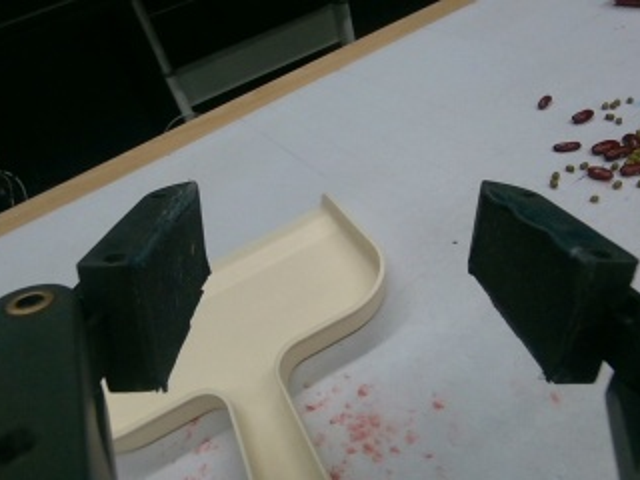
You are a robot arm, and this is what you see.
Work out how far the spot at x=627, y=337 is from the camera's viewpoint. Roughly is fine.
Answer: 7 cm
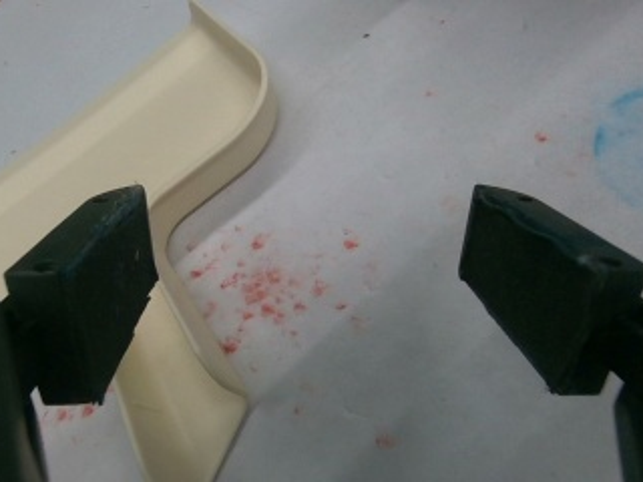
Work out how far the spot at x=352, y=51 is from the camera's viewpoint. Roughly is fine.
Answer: 18 cm
